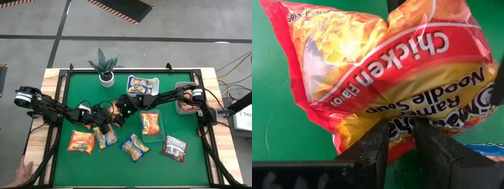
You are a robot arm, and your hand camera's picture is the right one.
1. Fingertips to the Maruchan logo near (401, 128), what's the distance?
0.4 inches
